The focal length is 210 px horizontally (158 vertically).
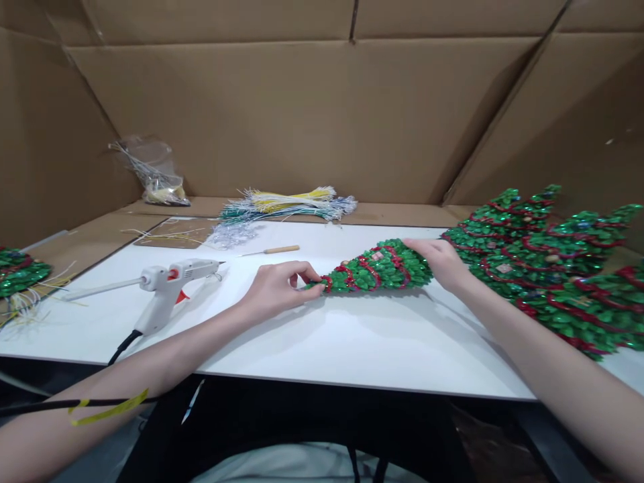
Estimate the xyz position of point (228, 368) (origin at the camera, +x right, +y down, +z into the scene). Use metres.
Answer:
(-0.102, 0.184, 0.219)

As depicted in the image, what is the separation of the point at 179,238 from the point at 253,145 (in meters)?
0.831

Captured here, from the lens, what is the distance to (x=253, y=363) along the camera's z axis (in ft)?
0.744

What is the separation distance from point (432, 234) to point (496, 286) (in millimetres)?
212

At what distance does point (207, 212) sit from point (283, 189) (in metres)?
0.504

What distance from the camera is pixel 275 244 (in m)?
0.440

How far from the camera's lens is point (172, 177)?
22.37 inches

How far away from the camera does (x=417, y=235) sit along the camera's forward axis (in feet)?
1.728

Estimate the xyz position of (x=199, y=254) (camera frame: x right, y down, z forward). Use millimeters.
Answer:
(-241, 33, 386)

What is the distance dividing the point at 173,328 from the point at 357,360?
23.5 cm

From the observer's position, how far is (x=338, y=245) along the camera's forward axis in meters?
0.456

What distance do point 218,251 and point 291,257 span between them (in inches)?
5.78

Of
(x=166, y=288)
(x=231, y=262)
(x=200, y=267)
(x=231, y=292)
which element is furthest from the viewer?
(x=231, y=262)

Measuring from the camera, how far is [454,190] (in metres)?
0.658

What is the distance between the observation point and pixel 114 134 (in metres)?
0.498

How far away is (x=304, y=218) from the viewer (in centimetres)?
54.6

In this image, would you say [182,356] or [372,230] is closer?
[182,356]

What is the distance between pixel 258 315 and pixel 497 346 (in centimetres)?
28.4

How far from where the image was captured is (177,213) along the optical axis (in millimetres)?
538

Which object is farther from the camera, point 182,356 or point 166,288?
point 166,288

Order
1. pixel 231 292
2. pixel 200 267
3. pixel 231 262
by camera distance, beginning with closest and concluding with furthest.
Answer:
1. pixel 200 267
2. pixel 231 292
3. pixel 231 262

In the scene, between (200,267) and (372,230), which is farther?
(372,230)

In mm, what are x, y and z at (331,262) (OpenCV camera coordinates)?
(15, 52, 401)
